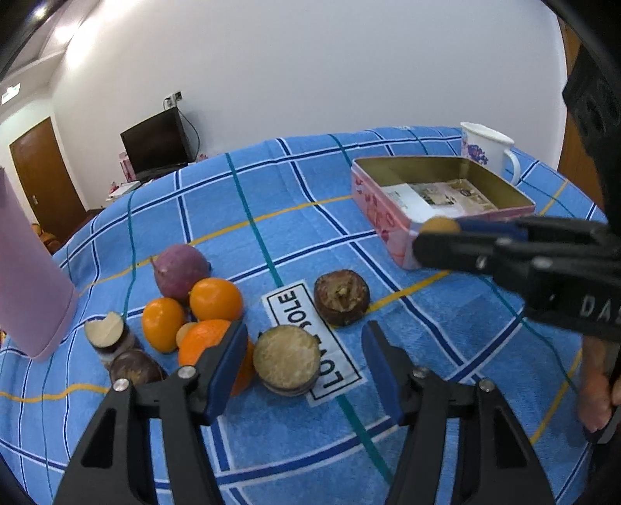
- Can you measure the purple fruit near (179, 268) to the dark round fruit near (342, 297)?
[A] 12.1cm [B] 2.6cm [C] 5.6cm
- A
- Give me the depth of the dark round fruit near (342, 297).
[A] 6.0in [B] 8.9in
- A
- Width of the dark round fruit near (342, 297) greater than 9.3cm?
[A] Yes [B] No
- B
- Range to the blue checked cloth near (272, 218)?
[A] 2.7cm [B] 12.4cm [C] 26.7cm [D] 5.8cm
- C
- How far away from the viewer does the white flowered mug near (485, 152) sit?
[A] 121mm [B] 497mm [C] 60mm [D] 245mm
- D
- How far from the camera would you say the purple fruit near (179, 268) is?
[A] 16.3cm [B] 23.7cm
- A
